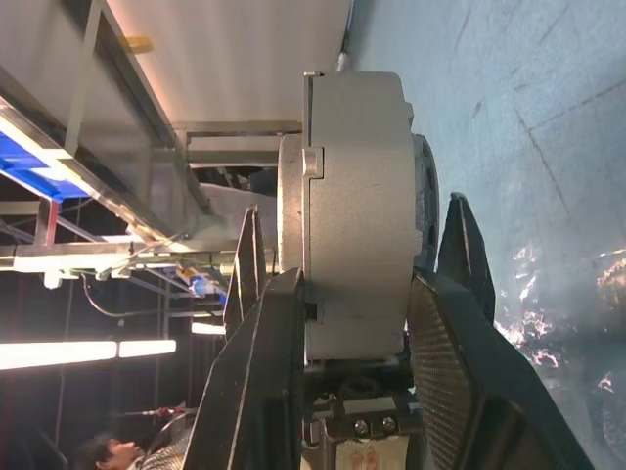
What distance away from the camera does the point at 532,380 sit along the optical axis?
0.061 m

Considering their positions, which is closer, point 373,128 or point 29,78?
point 373,128

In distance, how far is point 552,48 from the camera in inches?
7.06

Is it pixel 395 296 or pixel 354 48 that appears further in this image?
pixel 354 48

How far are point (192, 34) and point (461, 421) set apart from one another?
33.80 inches

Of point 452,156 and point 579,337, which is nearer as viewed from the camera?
point 579,337

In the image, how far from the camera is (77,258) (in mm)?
881

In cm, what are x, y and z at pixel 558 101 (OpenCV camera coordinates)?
(11.4, -6.2, 17.6)

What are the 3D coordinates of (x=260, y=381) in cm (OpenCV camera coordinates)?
(-0.8, 2.3, 6.3)

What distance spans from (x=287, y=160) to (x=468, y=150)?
0.198m

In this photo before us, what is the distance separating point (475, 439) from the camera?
6.1cm

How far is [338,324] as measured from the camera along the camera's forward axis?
0.098 metres

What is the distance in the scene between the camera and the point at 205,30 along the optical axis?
0.756m

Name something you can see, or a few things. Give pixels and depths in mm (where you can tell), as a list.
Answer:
- lid (290,196): 102 mm
- housing (356,196): 90 mm
- person (108,452)

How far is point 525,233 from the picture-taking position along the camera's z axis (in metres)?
0.202

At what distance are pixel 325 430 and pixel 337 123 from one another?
9.2 cm

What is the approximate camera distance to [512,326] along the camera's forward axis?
0.702 feet

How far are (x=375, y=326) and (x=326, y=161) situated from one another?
0.141 ft
